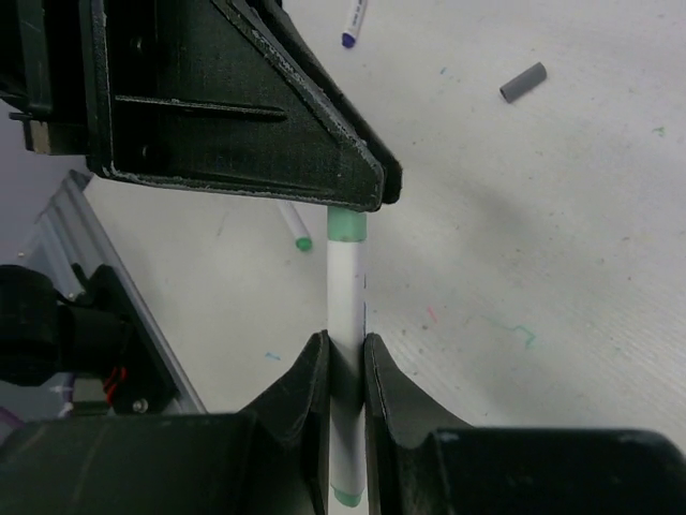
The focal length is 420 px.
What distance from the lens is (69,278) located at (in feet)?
1.73

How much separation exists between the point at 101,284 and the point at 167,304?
0.357 ft

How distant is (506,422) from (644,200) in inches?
6.14

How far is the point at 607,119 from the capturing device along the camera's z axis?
0.27 m

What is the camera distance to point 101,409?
436mm

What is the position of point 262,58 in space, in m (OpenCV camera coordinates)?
(-0.025, -0.058, 0.117)

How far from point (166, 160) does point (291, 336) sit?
232 mm

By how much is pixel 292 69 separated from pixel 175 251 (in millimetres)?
372

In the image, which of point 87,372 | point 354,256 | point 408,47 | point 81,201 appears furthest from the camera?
point 81,201

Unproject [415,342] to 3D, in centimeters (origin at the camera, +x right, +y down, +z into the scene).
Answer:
(4.4, 5.4, 29.4)

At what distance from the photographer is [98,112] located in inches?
4.72

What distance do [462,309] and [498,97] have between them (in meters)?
0.16

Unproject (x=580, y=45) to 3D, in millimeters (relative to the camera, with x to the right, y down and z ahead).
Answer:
(158, -151, 287)

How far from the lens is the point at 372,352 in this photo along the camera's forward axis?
120mm

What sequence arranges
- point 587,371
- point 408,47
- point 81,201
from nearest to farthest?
1. point 587,371
2. point 408,47
3. point 81,201

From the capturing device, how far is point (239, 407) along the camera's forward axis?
354mm

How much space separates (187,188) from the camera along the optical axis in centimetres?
12.6

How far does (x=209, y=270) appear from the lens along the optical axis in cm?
41.1

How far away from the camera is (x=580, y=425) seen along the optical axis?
0.774ft

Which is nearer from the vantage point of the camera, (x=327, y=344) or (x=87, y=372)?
(x=327, y=344)

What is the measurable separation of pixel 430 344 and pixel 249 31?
22.6cm

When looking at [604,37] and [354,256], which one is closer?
[354,256]

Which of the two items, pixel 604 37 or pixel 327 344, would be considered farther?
pixel 604 37
